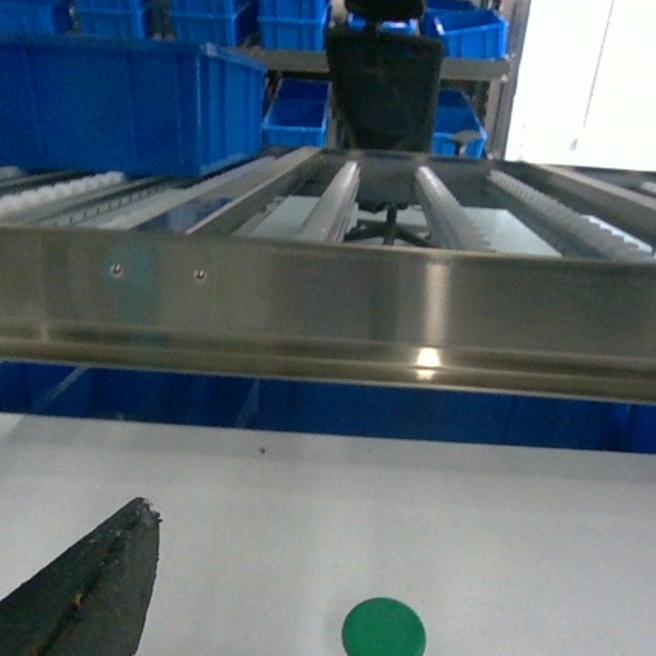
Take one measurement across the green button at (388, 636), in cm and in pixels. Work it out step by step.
Actual span ≈ 3.8 cm
Opposite edges: (342, 636), (425, 636)
Span in the image = 425 - 342 = 83 px
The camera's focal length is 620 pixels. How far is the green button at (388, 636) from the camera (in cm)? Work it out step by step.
Distance from the camera = focal length * actual span / span in the image = 620 * 3.8 / 83 = 28.4 cm
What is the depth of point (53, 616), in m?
0.07
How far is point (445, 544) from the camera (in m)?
0.42
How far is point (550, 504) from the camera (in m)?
0.47
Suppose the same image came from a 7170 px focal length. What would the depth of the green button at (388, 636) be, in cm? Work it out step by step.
Distance from the camera = focal length * actual span / span in the image = 7170 * 3.8 / 83 = 328.3 cm
